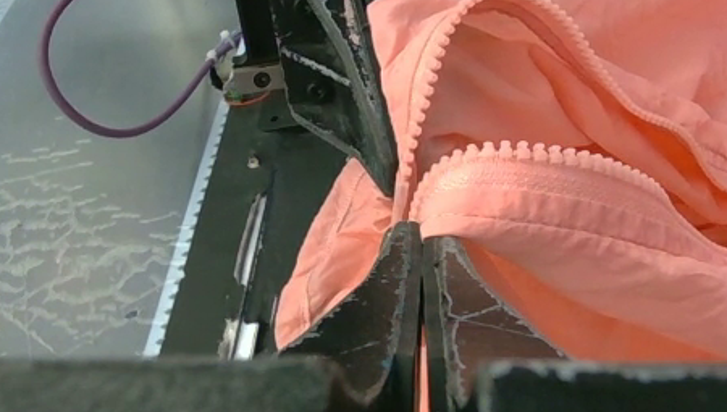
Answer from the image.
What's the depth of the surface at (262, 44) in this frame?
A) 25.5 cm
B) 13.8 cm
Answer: A
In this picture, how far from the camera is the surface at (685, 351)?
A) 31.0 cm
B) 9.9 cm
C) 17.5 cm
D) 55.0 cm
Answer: C
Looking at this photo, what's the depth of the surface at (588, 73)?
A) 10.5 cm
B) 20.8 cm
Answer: B
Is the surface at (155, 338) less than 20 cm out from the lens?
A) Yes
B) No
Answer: B
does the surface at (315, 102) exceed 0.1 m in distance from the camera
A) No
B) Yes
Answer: B
